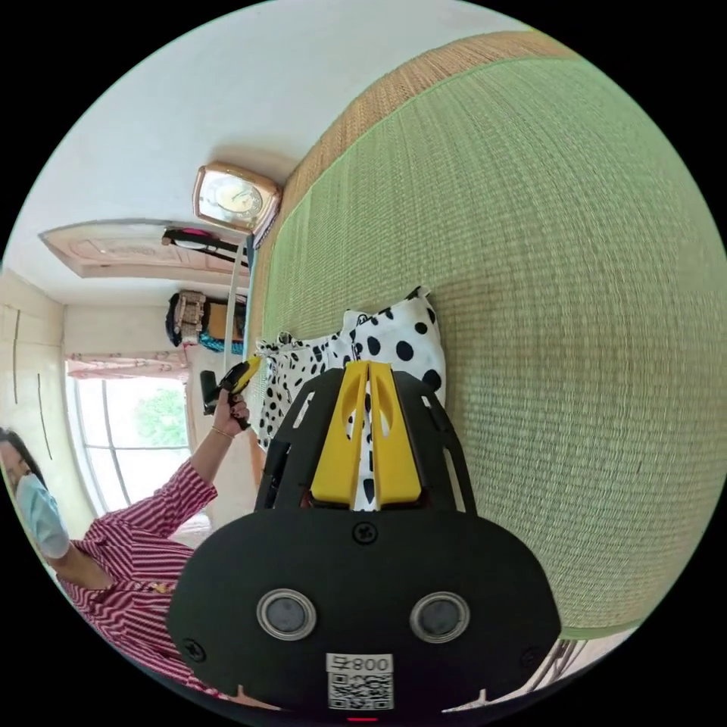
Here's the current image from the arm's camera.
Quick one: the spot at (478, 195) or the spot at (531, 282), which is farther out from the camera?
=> The spot at (478, 195)
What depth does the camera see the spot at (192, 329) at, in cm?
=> About 180.2 centimeters
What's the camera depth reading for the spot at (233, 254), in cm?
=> About 111.8 centimeters
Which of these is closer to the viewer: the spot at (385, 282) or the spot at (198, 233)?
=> The spot at (385, 282)
